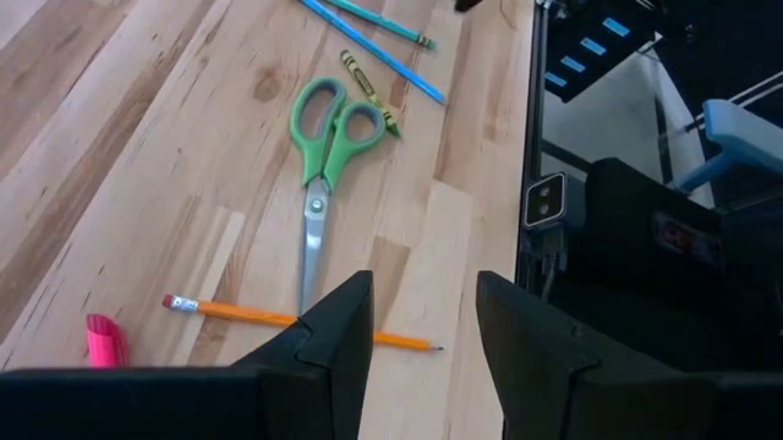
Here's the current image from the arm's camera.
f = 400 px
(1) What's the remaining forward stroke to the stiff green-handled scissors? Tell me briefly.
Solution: Estimated 20.3cm.
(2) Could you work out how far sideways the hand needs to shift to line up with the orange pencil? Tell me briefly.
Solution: 12.3cm to the left, more or less.
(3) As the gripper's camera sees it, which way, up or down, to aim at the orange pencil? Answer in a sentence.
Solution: Go down to aim at the orange pencil.
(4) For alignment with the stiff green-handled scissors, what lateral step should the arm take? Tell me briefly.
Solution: For the stiff green-handled scissors: 6.6cm to the left.
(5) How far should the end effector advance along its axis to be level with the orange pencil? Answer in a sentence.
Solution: The orange pencil is 11.5cm ahead.
